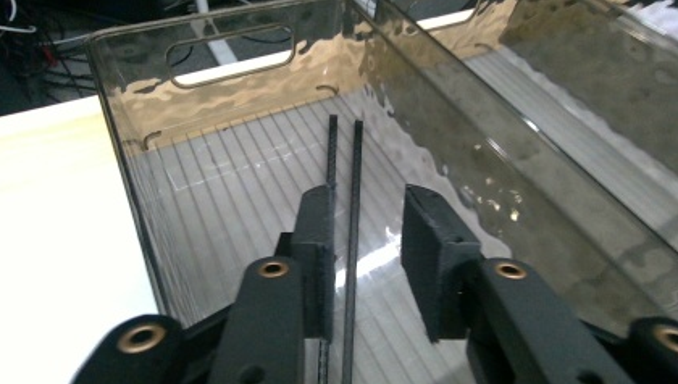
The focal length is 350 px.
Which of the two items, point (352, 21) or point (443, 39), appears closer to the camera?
point (352, 21)

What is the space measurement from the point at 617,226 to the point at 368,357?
130mm

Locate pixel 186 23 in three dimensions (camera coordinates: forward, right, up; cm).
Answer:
(19.9, -8.7, 9.6)

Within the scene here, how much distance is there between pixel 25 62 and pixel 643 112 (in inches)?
55.65

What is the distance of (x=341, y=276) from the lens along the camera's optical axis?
0.197 metres

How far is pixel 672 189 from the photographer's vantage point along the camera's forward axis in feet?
0.858

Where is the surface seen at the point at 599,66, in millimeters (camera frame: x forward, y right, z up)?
(276, 207, 99)

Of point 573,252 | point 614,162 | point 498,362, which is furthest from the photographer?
point 614,162

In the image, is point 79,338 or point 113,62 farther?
point 113,62

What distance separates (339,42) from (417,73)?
84 mm

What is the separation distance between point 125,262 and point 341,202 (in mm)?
128

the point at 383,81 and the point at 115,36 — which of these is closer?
the point at 115,36

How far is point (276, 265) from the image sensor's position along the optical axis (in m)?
0.071

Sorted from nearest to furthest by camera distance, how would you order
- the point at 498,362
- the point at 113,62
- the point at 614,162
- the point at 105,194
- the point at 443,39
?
the point at 498,362 → the point at 113,62 → the point at 105,194 → the point at 614,162 → the point at 443,39

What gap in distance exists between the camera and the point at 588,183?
15.9cm

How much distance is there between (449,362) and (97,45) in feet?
0.798

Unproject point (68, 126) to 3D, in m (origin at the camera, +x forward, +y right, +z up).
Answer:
(0.238, -0.185, 0.045)

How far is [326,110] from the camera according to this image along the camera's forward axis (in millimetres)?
271

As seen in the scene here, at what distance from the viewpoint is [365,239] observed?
21.2 centimetres

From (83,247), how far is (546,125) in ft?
1.124

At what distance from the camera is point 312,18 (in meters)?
0.234

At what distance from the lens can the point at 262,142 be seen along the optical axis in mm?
247

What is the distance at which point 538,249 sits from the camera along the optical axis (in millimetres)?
161
